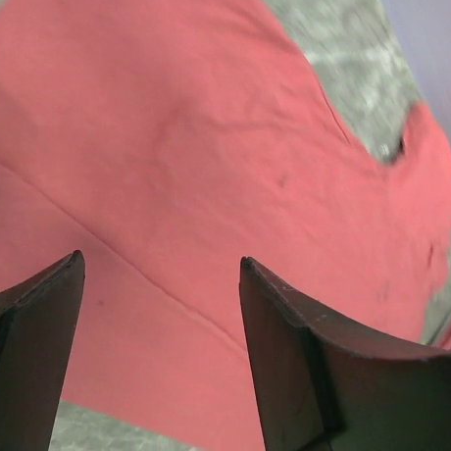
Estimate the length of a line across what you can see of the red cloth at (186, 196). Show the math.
Physical span ≈ 38.5 cm
Edges: (96, 408), (267, 8)
Span in pixels = √((267 − 96)² + (408 − 8)²) = 435 px
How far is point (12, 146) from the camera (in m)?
0.266
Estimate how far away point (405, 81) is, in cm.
44.8
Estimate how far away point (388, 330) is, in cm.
53.0
